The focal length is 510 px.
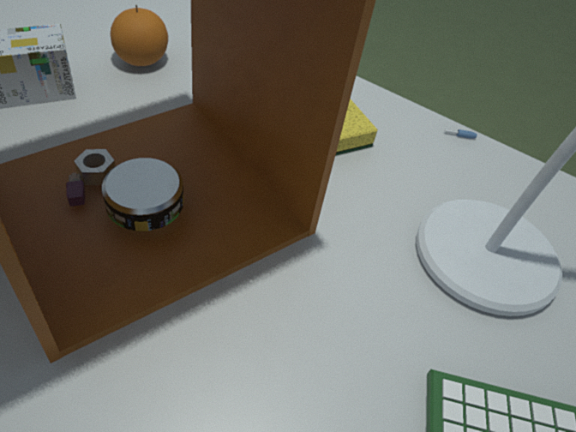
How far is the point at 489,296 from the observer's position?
1.709 ft

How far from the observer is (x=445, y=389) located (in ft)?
1.47

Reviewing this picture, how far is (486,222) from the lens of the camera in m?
0.59

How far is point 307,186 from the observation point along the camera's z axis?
52.7 centimetres

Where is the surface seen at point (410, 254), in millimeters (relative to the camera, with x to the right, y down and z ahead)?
(134, 42, 568)

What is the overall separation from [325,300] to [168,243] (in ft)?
0.57

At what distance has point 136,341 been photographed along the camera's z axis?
1.494ft

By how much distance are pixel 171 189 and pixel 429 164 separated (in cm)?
34.3

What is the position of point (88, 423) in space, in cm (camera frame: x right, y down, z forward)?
(-16.3, 17.0, 40.2)

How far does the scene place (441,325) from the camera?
512 millimetres

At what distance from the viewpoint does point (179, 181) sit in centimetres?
53.6

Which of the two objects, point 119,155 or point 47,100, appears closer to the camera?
point 119,155

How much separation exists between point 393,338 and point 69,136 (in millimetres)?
457

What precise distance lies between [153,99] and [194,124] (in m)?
0.09

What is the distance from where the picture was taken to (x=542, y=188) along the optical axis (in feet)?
1.60

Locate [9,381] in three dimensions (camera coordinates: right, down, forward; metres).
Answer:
(-0.238, 0.141, 0.415)

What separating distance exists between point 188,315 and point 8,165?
28.9 cm

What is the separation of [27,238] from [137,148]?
17.4 centimetres

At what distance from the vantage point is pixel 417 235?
0.57m
